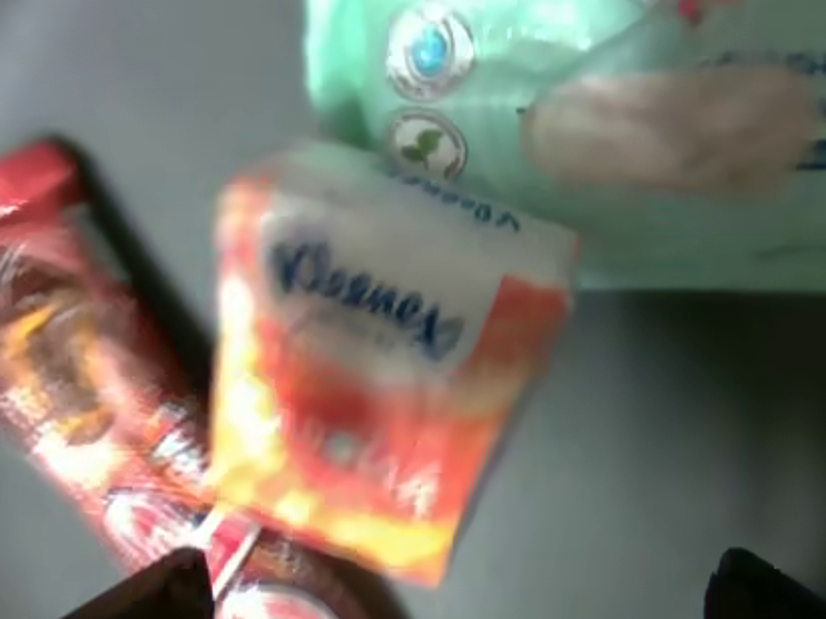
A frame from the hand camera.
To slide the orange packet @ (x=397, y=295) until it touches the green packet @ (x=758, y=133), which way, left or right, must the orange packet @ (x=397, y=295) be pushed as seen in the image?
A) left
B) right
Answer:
B) right
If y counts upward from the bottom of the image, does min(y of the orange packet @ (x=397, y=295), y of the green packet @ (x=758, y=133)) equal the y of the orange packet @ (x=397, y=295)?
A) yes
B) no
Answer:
A) yes
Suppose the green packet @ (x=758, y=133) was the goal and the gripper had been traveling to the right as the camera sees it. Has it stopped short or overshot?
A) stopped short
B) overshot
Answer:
A) stopped short
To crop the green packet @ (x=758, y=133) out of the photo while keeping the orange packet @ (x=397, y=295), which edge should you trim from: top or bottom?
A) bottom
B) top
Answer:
B) top
